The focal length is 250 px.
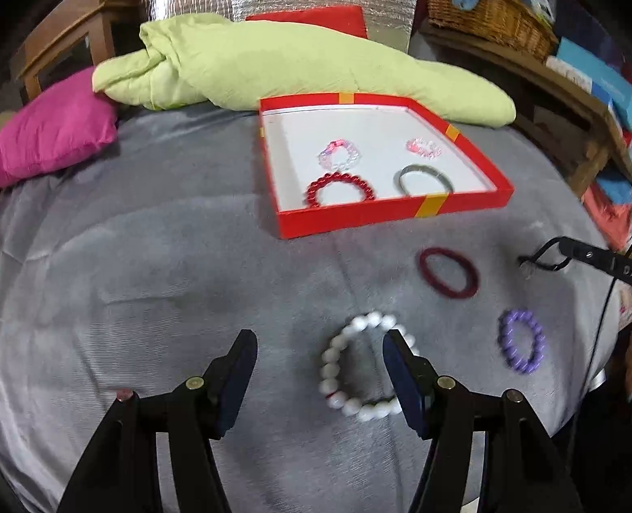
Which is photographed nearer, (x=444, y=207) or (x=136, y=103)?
(x=444, y=207)

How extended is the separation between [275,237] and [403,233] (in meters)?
0.11

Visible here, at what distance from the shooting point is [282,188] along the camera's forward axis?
232 millimetres

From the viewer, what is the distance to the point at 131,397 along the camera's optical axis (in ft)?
0.19

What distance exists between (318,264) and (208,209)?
4.78 inches

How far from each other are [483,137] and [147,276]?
22.59 inches

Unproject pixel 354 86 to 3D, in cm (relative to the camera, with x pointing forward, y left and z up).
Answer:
(33.9, -6.2, 28.0)

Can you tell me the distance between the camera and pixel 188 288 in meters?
0.17

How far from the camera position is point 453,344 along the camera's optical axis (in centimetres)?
14.8

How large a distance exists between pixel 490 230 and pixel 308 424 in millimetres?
241

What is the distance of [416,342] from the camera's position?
14.9 cm

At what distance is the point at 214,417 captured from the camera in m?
0.06

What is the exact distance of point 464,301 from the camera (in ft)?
0.54

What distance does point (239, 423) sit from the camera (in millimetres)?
118

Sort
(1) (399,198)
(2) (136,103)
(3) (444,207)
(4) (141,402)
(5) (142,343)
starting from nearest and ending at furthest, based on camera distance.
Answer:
(4) (141,402) → (5) (142,343) → (1) (399,198) → (3) (444,207) → (2) (136,103)

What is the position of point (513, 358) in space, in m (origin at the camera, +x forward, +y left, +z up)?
(0.134, -0.151, -0.075)

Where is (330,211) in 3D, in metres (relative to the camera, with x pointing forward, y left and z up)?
(0.187, -0.011, 0.034)

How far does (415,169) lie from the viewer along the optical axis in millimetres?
252

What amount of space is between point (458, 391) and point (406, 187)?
0.685 ft

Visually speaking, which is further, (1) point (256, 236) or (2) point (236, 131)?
(2) point (236, 131)

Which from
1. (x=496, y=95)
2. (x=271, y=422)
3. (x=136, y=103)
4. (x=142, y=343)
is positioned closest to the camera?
(x=271, y=422)

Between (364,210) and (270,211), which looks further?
(270,211)

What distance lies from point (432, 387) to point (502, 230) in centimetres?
22.6
